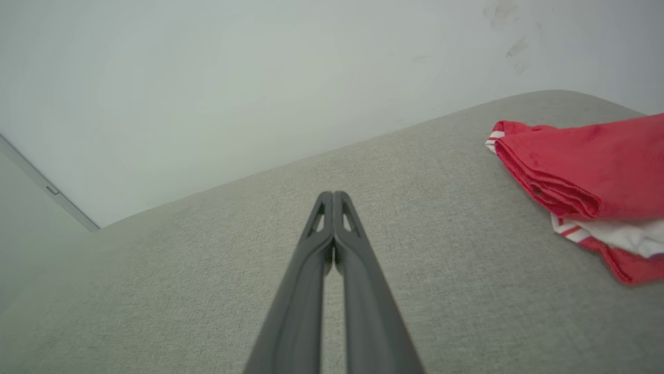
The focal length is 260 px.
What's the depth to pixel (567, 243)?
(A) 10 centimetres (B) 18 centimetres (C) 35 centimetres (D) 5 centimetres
B

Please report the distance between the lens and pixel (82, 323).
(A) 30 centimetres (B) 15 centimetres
A

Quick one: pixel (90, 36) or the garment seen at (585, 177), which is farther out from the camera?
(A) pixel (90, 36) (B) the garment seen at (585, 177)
A

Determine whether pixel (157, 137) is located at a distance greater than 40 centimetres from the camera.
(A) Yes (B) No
A

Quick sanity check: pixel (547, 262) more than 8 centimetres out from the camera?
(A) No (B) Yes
B

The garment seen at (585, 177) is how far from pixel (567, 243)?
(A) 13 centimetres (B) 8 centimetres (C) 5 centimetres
C

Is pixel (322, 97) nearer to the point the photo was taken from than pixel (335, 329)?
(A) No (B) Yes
A

